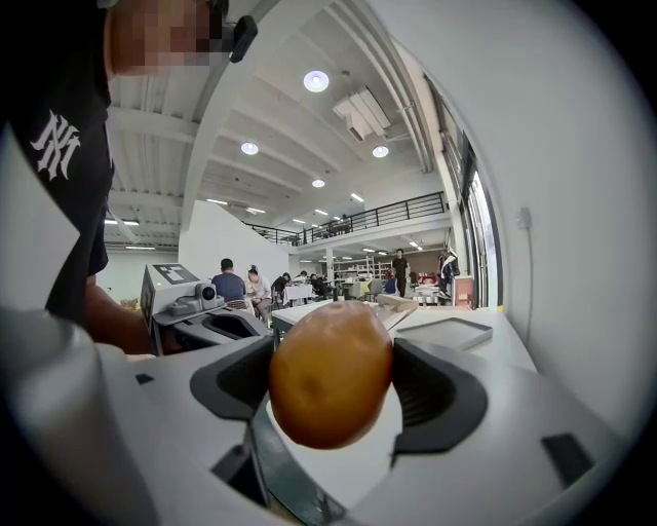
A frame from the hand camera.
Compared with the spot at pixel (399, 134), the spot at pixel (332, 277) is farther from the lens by 3.2 m.
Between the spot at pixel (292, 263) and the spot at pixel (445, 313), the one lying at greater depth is the spot at pixel (292, 263).
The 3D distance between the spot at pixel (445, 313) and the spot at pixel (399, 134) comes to 5.6 m.
